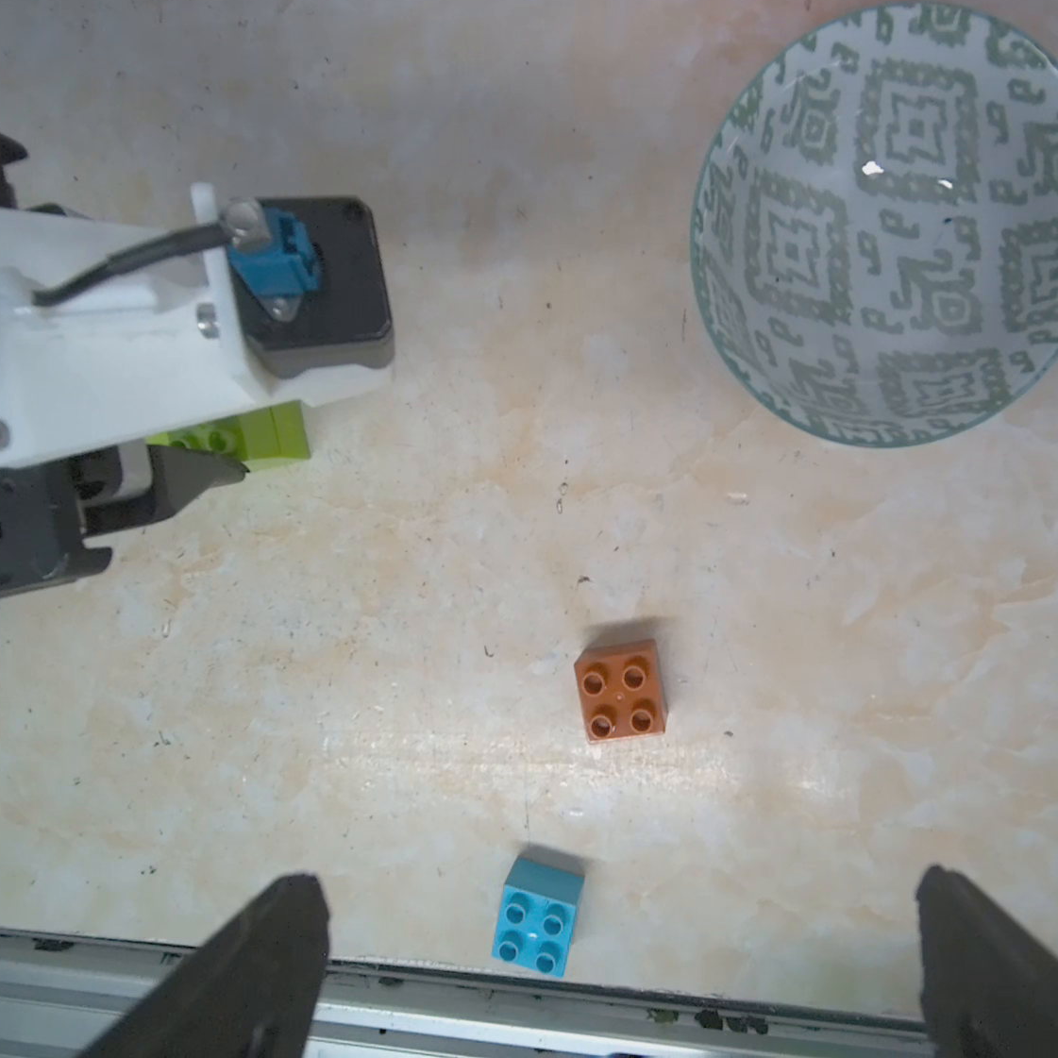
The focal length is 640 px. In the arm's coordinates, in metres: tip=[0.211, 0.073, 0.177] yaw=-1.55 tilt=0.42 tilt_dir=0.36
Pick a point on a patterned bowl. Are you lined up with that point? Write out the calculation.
Patterned bowl: at (900, 219)
Where the gripper would land: (687, 628)
Gap right in the picture ≈ 0.071 m
Gap up in the picture ≈ 0.140 m
Picture right, in the arm's axes = (cos(yaw), sin(yaw)) = (cos(-1.55), sin(-1.55)) = (0.021, -1.000)
Picture up, in the arm's axes = (-sin(yaw), cos(yaw)) = (1.000, 0.021)
Move = gap right * picture right + gap up * picture up = 0.071 * (0.021, -1.000) + 0.140 * (1.000, 0.021) = (0.141, -0.068) m
Goal = tip + move = (0.211, 0.073) + (0.141, -0.068) = (0.352, 0.005) m
Length of the move = sqrt(0.141^2 + (-0.068)^2) = 0.157 m
Lined up (within 0.02 m)? 0.157 >= 0.02, so no
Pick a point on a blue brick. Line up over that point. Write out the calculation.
Blue brick: at (539, 915)
Where the gripper would land: (687, 628)
Gap right in the picture ≈ -0.057 m
Gap up in the picture ≈ -0.110 m
Picture right, in the arm's axes = (cos(yaw), sin(yaw)) = (cos(-1.55), sin(-1.55)) = (0.021, -1.000)
Picture up, in the arm's axes = (-sin(yaw), cos(yaw)) = (1.000, 0.021)
Move = gap right * picture right + gap up * picture up = -0.057 * (0.021, -1.000) + (-0.110) * (1.000, 0.021) = (-0.111, 0.055) m
Goal = tip + move = (0.211, 0.073) + (-0.111, 0.055) = (0.100, 0.128) m
Length of the move = sqrt((-0.111)^2 + 0.055^2) = 0.124 m
Lined up before moving (within 0.02 m)? 0.124 >= 0.02, so no
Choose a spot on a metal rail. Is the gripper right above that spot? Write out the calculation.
Metal rail: at (23, 965)
Where the gripper would land: (687, 628)
Gap right in the picture ≈ -0.333 m
Gap up in the picture ≈ -0.176 m
Picture right, in the arm's axes = (cos(yaw), sin(yaw)) = (cos(-1.55), sin(-1.55)) = (0.021, -1.000)
Picture up, in the arm's axes = (-sin(yaw), cos(yaw)) = (1.000, 0.021)
Move = gap right * picture right + gap up * picture up = -0.333 * (0.021, -1.000) + (-0.176) * (1.000, 0.021) = (-0.183, 0.329) m
Goal = tip + move = (0.211, 0.073) + (-0.183, 0.329) = (0.028, 0.402) m
Length of the move = sqrt((-0.183)^2 + 0.329^2) = 0.376 m
Lined up (within 0.02 m)? 0.376 >= 0.02, so no
